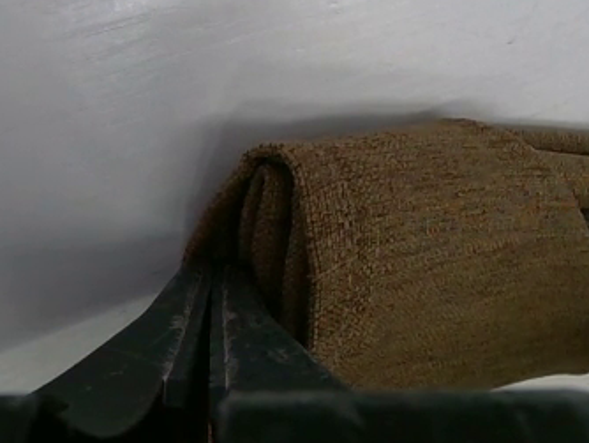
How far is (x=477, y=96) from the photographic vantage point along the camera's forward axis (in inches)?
6.58

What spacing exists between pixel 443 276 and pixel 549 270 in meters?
0.032

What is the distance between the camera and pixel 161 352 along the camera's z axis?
9.1 cm

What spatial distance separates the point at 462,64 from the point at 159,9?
76mm

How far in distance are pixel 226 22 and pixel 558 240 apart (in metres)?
0.092

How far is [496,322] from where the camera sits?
0.159m

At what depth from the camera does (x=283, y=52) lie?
0.131m

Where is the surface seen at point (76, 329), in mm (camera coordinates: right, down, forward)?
(-45, 22, 141)

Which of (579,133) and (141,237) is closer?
(141,237)

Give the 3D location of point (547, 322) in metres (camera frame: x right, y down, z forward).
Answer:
(0.060, 0.024, 0.170)

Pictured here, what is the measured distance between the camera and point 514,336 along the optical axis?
0.544 ft

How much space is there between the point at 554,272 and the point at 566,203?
0.053 ft

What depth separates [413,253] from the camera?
0.139 metres

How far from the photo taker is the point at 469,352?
0.527 feet

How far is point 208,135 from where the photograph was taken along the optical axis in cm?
13.2

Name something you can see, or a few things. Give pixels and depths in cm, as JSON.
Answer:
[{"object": "cloth", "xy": [432, 246], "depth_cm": 14.2}]

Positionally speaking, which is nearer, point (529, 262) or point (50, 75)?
point (50, 75)

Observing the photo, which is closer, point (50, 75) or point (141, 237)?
point (50, 75)
